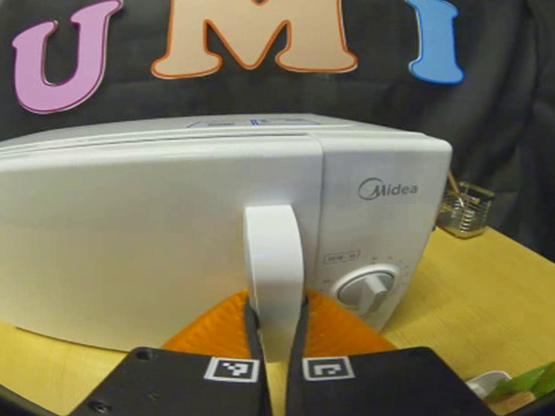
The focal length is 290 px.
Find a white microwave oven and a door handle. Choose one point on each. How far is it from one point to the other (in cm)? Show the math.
White microwave oven: at (171, 237), depth ≈ 12.9 cm
Door handle: at (273, 263), depth ≈ 11.0 cm
Gap across the image ≈ 4.9 cm
Depth gap = 12.9 − 11.0 = 1.9 cm
Straight-line distance = √(gap across the image² + depth gap²) = √(4.9² + 1.9²) = 5.3 cm
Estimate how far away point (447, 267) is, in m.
0.358
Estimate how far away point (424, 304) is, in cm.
28.2
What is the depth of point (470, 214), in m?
0.426
